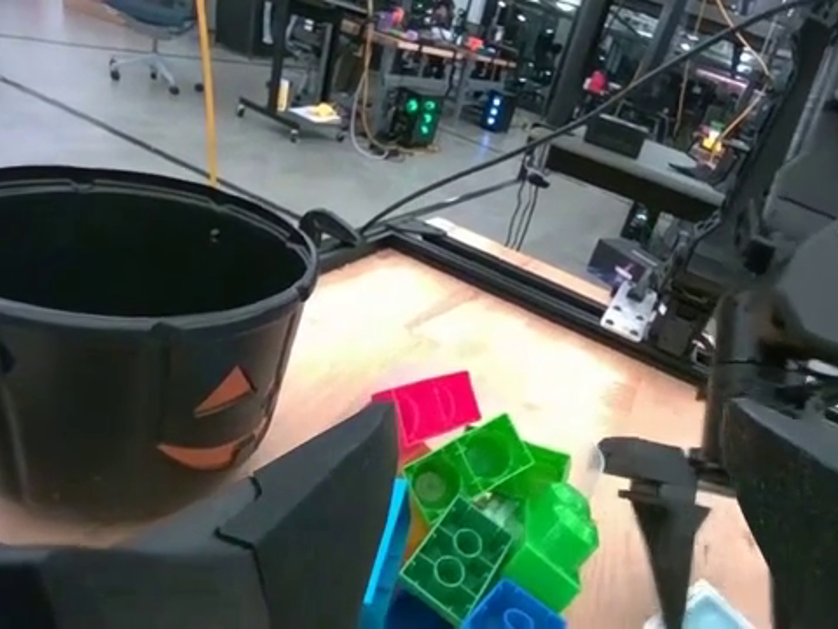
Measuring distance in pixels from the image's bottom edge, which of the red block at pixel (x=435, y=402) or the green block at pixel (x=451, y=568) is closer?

the green block

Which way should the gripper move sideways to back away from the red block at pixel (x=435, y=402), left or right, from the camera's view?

right

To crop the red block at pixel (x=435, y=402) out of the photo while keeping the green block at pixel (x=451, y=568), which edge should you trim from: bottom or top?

top

